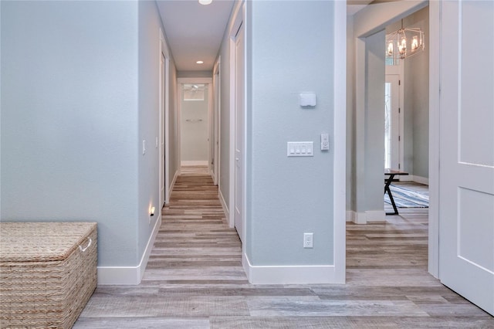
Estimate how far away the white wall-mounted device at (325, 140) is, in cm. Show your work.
Edges: (324, 133), (324, 151)
Real span ~ 12.6 cm
Span in pixels = 151 - 133 = 18 px
Focal length ~ 390 px
Depth = focal length * real span / span in pixels = 390 * 12.6 / 18 = 273.0 cm
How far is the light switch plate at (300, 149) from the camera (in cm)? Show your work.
Edges: (287, 149), (313, 148)
Real span ~ 18.8 cm
Span in pixels = sqrt((313 - 287)**2 + (149 - 148)**2) = 26 px
Depth = focal length * real span / span in pixels = 390 * 18.8 / 26 = 282.0 cm
